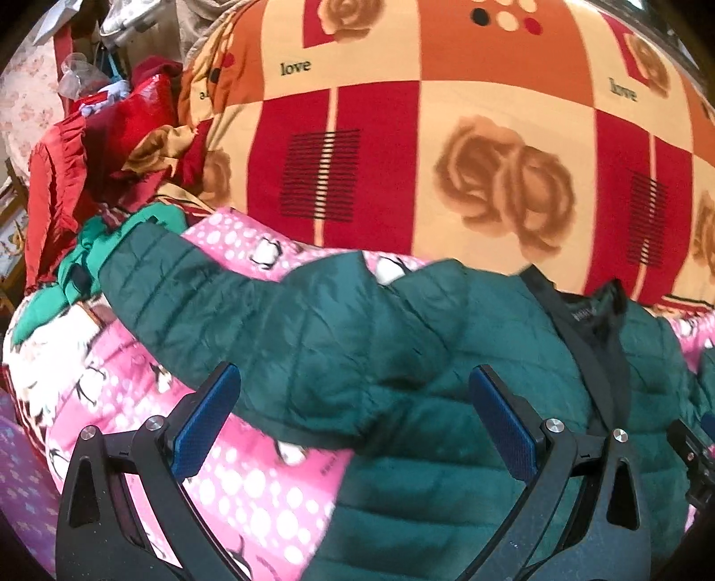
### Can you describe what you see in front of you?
A dark green quilted jacket is spread out on pink penguin-print fabric, with a red, orange and cream rose-patterned cloth behind it, a pile of clothes to the left, and black gripper fingers with blue pads in the foreground.

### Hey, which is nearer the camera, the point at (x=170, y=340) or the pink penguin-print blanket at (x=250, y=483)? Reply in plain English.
Out of the point at (x=170, y=340) and the pink penguin-print blanket at (x=250, y=483), closest to the camera is the pink penguin-print blanket at (x=250, y=483).

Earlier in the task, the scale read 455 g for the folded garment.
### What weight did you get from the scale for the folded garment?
455 g

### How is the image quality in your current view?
The view is brightly lit and mostly clear, though details look a bit soft and smeared.

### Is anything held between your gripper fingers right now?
No, nothing appears to be held

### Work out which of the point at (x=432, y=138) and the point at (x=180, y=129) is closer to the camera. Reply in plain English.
Comparing the point at (x=432, y=138) with the point at (x=180, y=129), the nearer to the camera is the point at (x=432, y=138).

